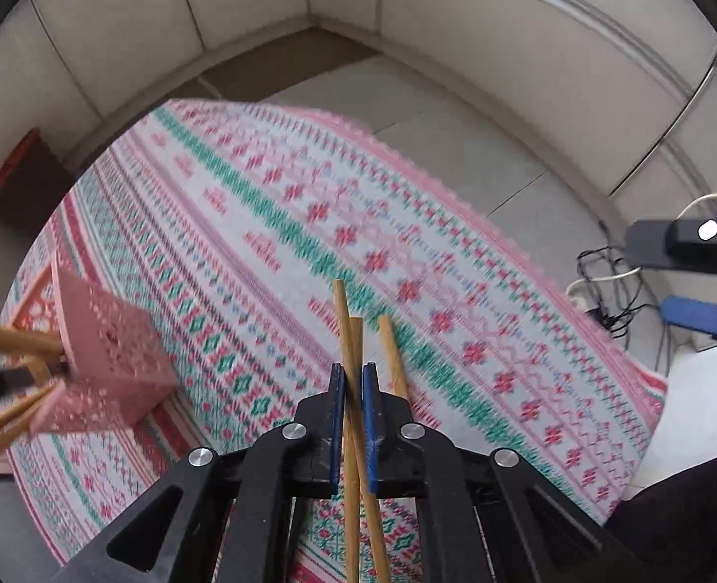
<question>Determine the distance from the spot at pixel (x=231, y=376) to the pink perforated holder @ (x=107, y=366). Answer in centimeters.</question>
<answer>about 8.2cm</answer>
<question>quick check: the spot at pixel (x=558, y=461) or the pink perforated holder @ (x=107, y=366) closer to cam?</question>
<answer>the pink perforated holder @ (x=107, y=366)</answer>
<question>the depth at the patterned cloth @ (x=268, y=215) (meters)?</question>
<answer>about 0.212m</answer>
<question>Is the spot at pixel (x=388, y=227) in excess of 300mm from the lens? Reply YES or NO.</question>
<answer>NO</answer>
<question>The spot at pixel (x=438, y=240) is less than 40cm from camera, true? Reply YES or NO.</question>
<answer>YES</answer>
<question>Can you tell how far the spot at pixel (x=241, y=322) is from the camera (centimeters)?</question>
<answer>about 18.5cm</answer>
